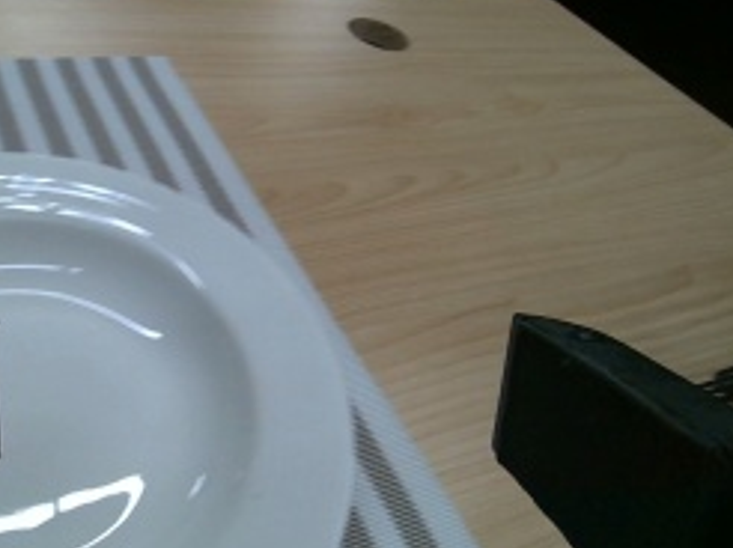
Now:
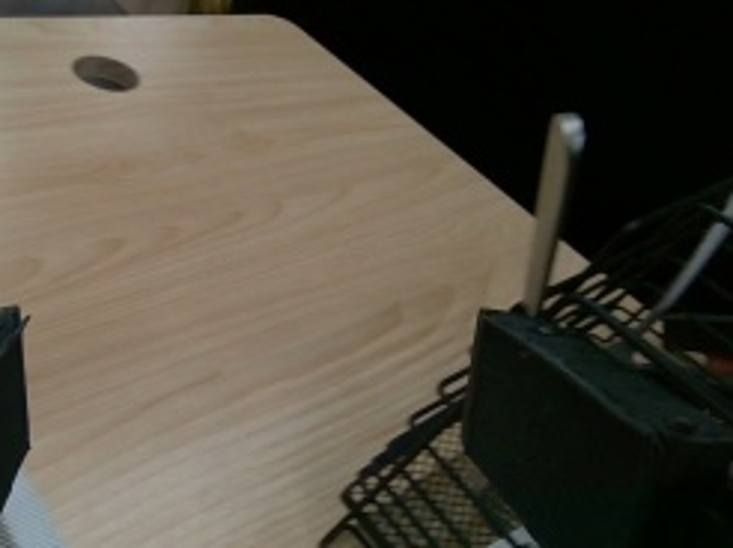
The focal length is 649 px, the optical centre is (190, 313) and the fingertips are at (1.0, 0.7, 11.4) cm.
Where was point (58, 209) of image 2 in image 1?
[352, 146]
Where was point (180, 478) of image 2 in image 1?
[489, 381]
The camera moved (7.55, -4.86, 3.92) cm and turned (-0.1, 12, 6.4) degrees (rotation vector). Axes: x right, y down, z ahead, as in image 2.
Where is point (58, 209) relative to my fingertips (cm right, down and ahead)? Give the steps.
In image 1: (352, 146)
Lens distortion: small
Without the rotation = (352, 146) rotated by (0.1, -12, -6.4) degrees = (194, 140)
Parallax in x = 194 - 58 = 136 px
Pixels from centre = 194 - 190 = 4 px
Depth = (focal length * move right - pixels from centre * move ahead) / parallax = (649 * 7.55 - 4 * 3.92) / 136 = (4899.95 - 15.68) / 136 = 4884.27 / 136 = 35.9 cm
Right of the camera = (x - centre x) * depth / focal length = (58 - 190) * 35.9 / 649 = -7.3 cm
Down from the camera = (y - centre y) * depth / focal length = (209 - 313) * 35.9 / 649 = -5.8 cm
From the fingertips = (right, down, depth) - fingertips = (-7.3, -5.8, 35.9) - (1.0, 0.7, 11.4) = (-8.3, -6.5, 24.5) cm
Is that point where the fingertips would close? no
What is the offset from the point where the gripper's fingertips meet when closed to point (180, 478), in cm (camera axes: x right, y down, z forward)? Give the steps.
In image 1: (489, 381)
Lens distortion: small
Without the rotation = (489, 381) rotated by (0.1, -12, -6.4) degrees = (342, 351)
Parallax in x = 342 - 180 = 162 px
Pixels from centre = 342 - 190 = 152 px
Depth = (focal length * move right - pixels from centre * move ahead) / parallax = (649 * 7.55 - 152 * 3.92) / 162 = (4899.95 - 595.84) / 162 = 4304.11 / 162 = 26.6 cm
Right of the camera = (x - centre x) * depth / focal length = (180 - 190) * 26.6 / 649 = -0.4 cm
Down from the camera = (y - centre y) * depth / focal length = (478 - 313) * 26.6 / 649 = 6.8 cm
From the fingertips = (right, down, depth) - fingertips = (-0.4, 6.8, 26.6) - (1.0, 0.7, 11.4) = (-1.4, 6.1, 15.2) cm
Is that point where the fingertips would close? no
